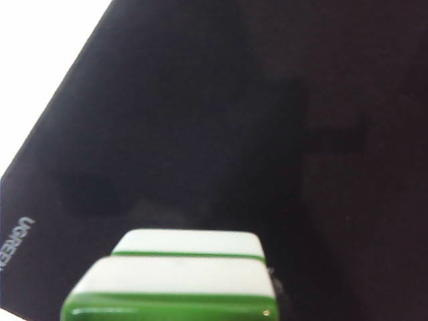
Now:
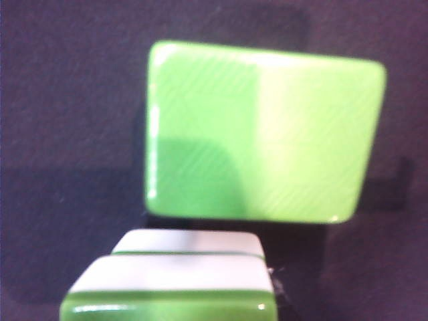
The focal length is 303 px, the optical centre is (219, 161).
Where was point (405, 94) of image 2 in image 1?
out of view
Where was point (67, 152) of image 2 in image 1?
[375, 38]
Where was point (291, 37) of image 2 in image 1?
out of view
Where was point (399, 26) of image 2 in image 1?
out of view
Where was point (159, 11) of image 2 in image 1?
out of view
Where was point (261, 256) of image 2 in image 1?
on the gripper
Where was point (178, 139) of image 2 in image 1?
out of view
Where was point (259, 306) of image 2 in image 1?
moved
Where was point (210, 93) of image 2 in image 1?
out of view
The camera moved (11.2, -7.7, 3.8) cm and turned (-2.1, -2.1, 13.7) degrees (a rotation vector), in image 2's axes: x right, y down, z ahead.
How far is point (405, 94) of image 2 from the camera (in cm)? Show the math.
Same point in image 1: out of view, so can't triangulate
Estimated depth ≈ 10.6 cm
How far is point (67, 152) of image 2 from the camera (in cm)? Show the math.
Same point in image 1: (375, 38)
Lens distortion: small
Without the rotation = (375, 38) rotated by (2.1, 2.1, -13.7) degrees = (356, -14)
Shift in x = 356 − 67 = 289 px
Pixels from centre = 356 − 219 = 137 px
Depth = (focal length × move right − pixels from centre × move ahead) ÷ shift = (303 × 11.2 − 137 × 3.8) ÷ 289 = (3393.6 − 520.6) ÷ 289 = 2873 ÷ 289 = 9.9 cm
